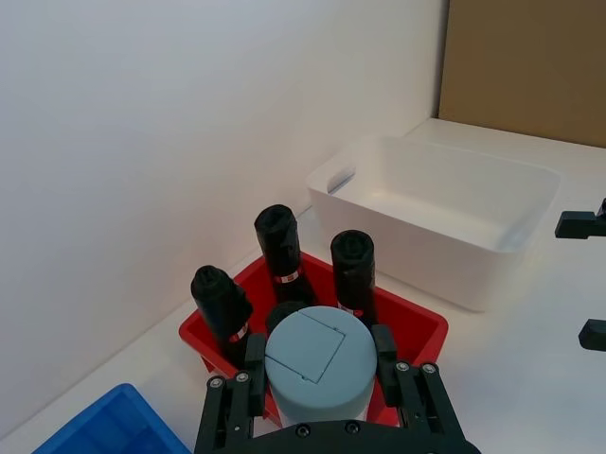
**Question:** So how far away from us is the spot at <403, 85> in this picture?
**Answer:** 79.3 cm

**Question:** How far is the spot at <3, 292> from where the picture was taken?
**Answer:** 36.2 cm

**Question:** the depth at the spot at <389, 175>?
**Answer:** 66.2 cm

